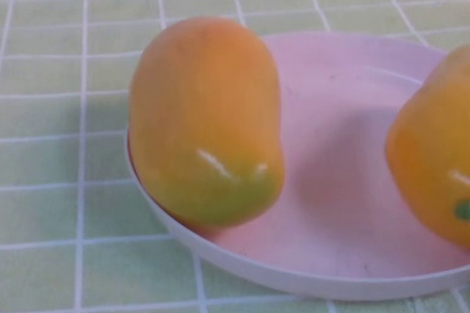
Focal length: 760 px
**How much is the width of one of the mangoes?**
6.2 centimeters.

